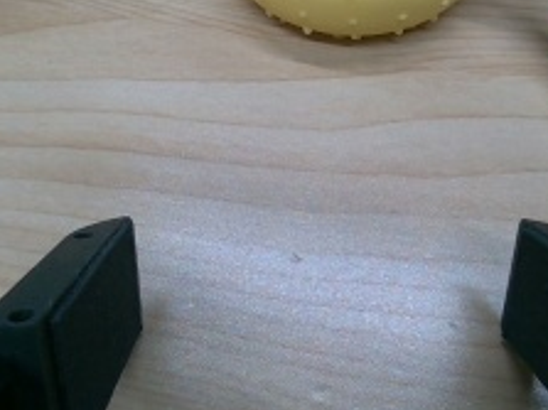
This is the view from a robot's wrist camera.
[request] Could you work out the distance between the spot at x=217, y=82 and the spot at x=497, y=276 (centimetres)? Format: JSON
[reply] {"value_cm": 8.0}
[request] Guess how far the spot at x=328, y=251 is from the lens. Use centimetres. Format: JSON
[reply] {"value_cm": 11.1}
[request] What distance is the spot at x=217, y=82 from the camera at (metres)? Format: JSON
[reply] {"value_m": 0.136}
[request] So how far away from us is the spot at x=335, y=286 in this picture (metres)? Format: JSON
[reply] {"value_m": 0.107}
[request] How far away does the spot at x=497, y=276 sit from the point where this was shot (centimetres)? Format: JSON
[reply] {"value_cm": 10.8}
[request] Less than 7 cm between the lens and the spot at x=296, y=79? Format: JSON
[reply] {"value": false}
